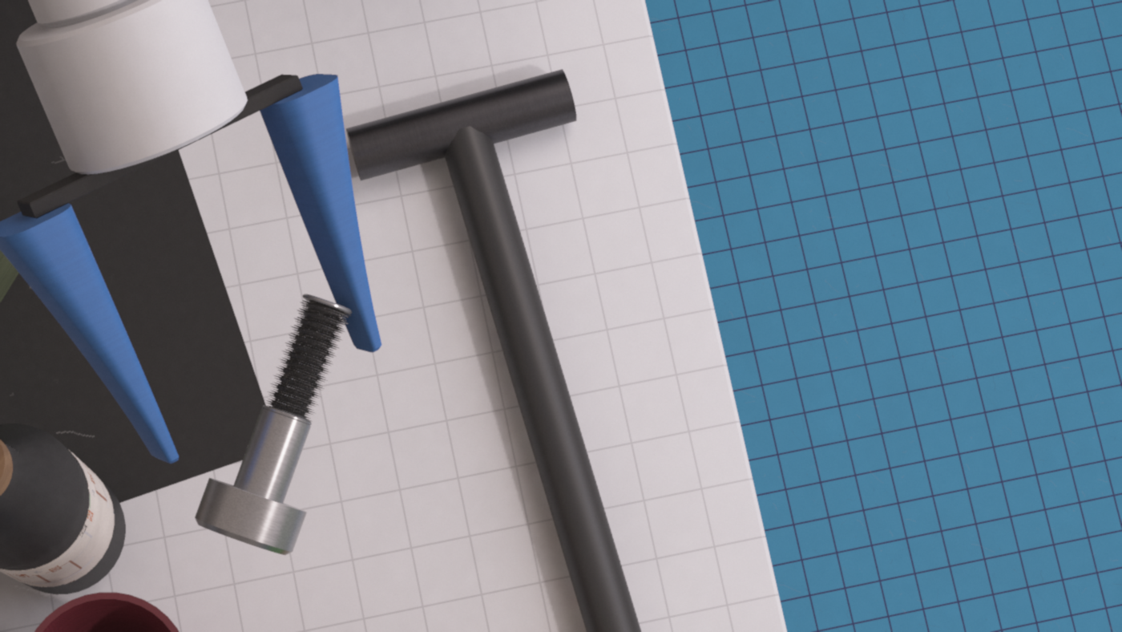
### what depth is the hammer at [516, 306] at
approx. 115.7 cm

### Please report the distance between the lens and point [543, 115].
approx. 117.9 cm

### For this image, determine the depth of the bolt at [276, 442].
approx. 88.1 cm

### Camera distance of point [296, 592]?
approx. 115.1 cm

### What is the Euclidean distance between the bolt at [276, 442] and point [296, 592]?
approx. 28.4 cm

